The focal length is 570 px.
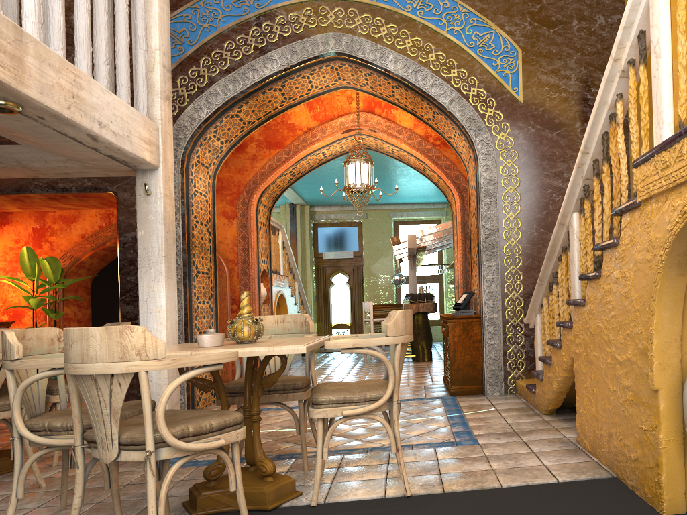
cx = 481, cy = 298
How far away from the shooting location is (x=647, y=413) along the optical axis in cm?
327

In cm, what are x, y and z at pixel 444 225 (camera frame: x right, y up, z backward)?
(-78, 150, -1175)

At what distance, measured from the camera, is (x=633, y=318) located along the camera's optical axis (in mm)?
3438

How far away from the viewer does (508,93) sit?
24.4 feet

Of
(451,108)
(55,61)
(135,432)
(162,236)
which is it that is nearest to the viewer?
(135,432)

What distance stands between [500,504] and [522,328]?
13.5 ft

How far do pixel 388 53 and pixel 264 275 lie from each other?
215 inches

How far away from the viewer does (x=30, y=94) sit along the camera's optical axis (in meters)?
3.22

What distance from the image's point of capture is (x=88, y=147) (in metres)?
4.17

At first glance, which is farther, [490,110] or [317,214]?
[317,214]

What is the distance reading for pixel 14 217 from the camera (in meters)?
9.61

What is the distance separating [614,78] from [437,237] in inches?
373

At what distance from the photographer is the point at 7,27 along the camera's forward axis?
120 inches

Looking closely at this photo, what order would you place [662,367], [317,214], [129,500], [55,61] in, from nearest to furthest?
[662,367], [55,61], [129,500], [317,214]

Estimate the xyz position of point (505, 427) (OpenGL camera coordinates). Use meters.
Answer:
(0.25, -1.22, -5.41)

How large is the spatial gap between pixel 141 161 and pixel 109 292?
729cm

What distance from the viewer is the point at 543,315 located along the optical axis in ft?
20.1

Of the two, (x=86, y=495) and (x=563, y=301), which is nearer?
(x=86, y=495)

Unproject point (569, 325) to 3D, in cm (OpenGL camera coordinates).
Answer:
(74, -23, -475)

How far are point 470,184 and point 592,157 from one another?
4.05 meters

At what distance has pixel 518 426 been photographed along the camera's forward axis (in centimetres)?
541

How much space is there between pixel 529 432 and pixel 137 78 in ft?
14.7

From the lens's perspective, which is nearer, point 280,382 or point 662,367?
point 662,367
